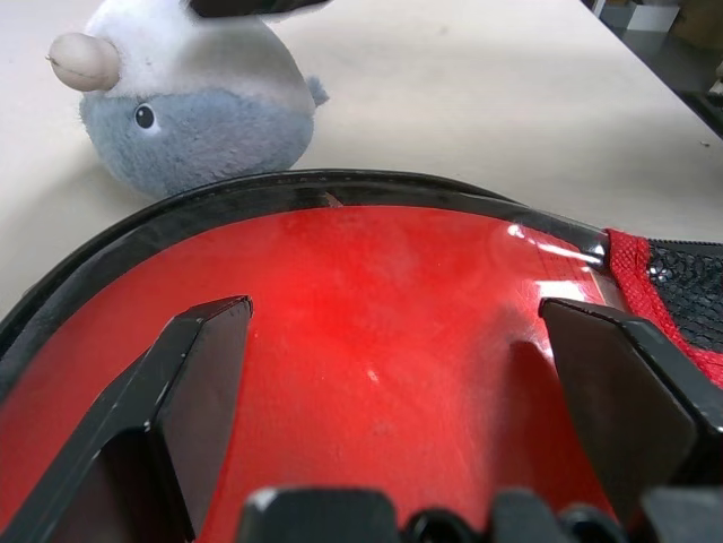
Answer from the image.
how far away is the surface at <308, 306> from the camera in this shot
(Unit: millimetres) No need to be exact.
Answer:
~116 mm.
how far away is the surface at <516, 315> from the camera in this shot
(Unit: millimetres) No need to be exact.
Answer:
~115 mm.
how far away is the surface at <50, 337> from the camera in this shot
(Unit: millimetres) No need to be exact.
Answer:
~106 mm.
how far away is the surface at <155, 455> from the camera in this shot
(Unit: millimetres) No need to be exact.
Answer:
~59 mm.
